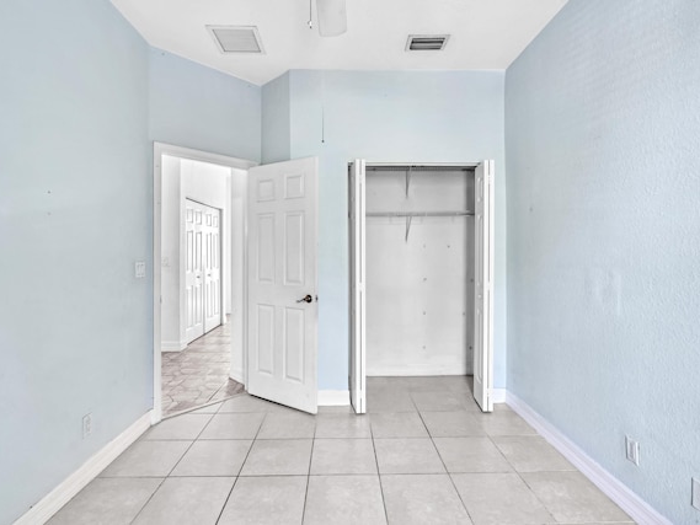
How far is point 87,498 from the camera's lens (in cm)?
207

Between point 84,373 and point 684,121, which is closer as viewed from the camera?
point 684,121

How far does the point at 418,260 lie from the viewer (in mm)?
4074

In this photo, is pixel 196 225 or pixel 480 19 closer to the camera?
pixel 480 19

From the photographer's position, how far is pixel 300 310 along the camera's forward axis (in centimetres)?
321

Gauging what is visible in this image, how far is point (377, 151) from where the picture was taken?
3374 millimetres

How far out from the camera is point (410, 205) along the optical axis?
404 centimetres

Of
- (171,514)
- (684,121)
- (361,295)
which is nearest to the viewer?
(684,121)

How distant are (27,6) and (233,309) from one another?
9.25 feet

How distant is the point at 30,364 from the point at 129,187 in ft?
4.31

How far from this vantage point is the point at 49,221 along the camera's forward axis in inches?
77.2

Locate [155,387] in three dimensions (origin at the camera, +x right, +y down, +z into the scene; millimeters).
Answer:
(-1479, 954, 2965)

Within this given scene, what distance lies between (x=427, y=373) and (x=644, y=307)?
2.49 meters

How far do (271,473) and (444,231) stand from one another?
2773 mm

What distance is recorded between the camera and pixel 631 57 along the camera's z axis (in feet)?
6.29

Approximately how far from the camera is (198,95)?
3.21 m

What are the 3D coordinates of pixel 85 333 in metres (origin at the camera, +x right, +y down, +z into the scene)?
(-1.53, 0.41, 2.25)

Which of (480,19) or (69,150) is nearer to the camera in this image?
(69,150)

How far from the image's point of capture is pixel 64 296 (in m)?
2.07

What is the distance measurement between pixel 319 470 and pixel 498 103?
317 cm

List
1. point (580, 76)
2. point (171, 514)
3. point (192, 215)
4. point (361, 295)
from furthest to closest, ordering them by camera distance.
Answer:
point (192, 215) → point (361, 295) → point (580, 76) → point (171, 514)

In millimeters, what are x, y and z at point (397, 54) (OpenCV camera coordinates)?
(379, -1649, 3104)

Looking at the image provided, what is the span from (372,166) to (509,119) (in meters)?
1.22
